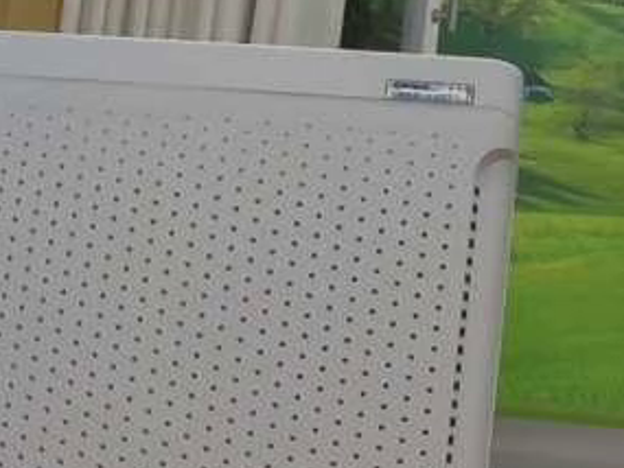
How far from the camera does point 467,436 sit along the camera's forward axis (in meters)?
0.645

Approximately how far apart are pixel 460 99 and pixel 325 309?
0.196m

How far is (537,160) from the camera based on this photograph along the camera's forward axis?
118.6 cm

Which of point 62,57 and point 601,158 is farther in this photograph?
point 601,158

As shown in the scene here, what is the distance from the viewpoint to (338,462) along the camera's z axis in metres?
0.651

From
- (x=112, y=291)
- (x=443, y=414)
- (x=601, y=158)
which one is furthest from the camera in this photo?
(x=601, y=158)

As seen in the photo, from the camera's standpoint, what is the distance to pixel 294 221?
0.697 metres

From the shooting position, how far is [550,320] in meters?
1.139

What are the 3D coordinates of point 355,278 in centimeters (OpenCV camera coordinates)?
(3.4, 3.6, 67.7)

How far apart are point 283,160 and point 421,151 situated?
11.0 centimetres

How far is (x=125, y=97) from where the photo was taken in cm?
74.9

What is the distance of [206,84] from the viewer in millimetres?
735

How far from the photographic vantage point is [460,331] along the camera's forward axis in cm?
65.5

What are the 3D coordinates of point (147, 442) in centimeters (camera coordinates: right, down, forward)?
(-12.9, 16.6, 68.8)

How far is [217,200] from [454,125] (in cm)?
19.7

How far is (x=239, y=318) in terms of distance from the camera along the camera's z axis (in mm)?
691

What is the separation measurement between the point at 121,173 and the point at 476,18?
0.691m

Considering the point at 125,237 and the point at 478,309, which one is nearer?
the point at 478,309

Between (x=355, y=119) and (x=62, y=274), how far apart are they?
269 mm

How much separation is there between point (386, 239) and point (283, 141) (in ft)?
0.382

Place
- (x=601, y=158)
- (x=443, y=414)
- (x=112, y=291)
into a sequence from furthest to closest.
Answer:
(x=601, y=158) > (x=112, y=291) > (x=443, y=414)

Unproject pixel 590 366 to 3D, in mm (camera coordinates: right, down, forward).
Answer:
(371, 177, 1115)

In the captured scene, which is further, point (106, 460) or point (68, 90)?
point (68, 90)
